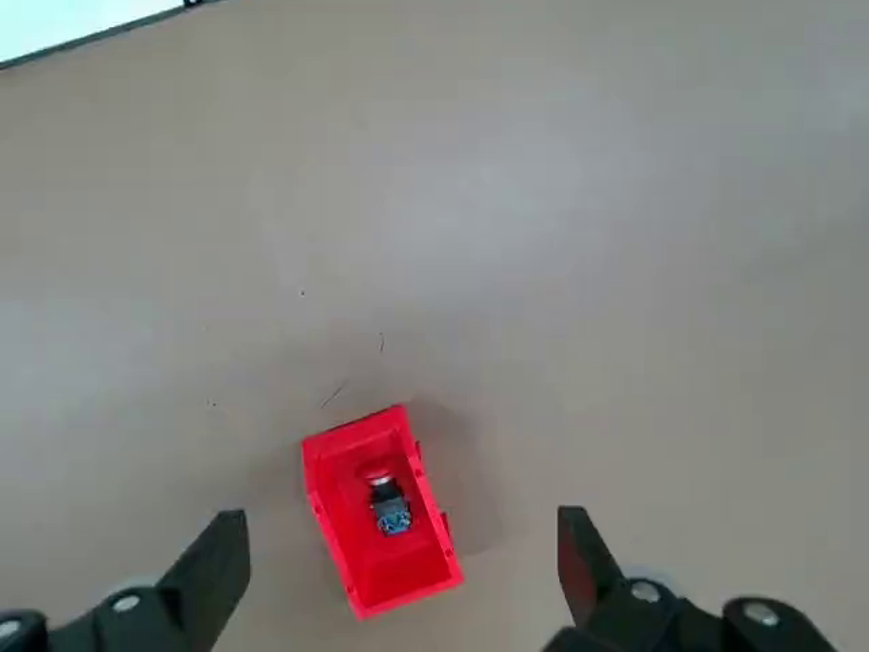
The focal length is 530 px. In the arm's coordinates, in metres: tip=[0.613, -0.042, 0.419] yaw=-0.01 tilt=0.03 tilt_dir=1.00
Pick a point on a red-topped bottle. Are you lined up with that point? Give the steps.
Red-topped bottle: pixel (387, 507)
Spot straight below the gripper: (423, 345)
Offset right in the picture ≈ -0.040 m
Offset up in the picture ≈ -0.173 m
Picture right, in the arm's axes = (cos(yaw), sin(yaw)) = (cos(-0.01), sin(-0.01)) = (1.000, -0.010)
Picture up, in the arm's axes = (-sin(yaw), cos(yaw)) = (0.010, 1.000)
Move = offset right × picture right + offset up × picture up = -0.040 × (1.000, -0.010) + (-0.173) × (0.010, 1.000) = (-0.042, -0.173) m
New position = tip + move = (0.613, -0.042) + (-0.042, -0.173) = (0.571, -0.215) m
Distance to move = √((-0.042)² + (-0.173)²) = 0.178 m
Lined up (within 0.02 m)? 0.178 ≥ 0.02, so no
